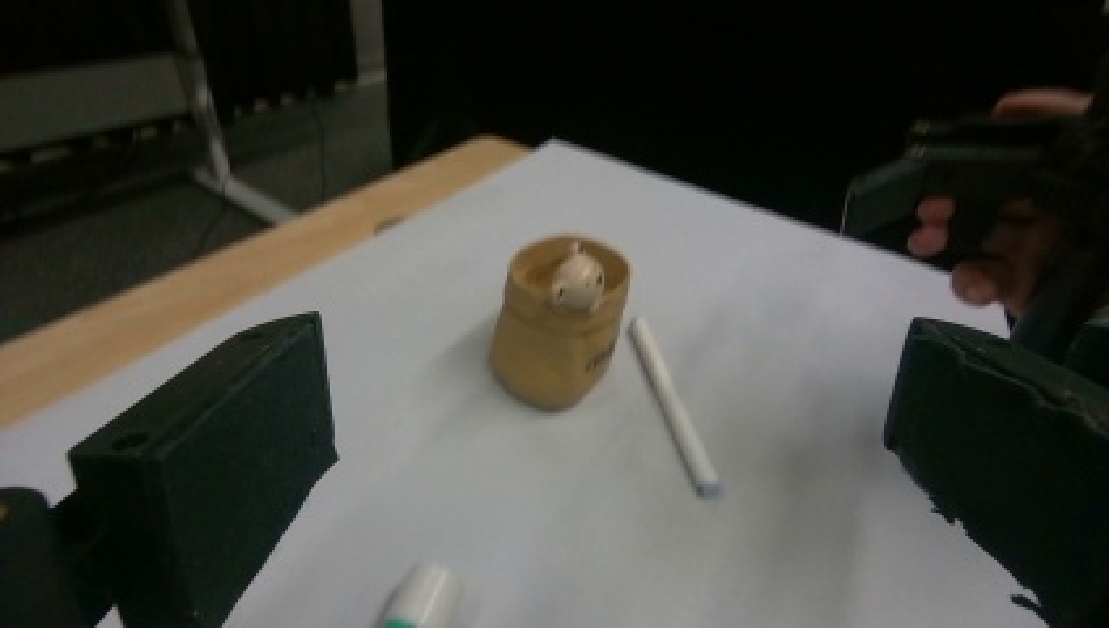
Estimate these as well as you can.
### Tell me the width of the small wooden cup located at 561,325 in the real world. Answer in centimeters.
7.1 centimeters.

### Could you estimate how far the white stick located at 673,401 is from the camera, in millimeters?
349 millimeters.

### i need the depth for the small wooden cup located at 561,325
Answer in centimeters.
31.0 centimeters.

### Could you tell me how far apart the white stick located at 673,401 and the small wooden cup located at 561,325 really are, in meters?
0.093 meters.

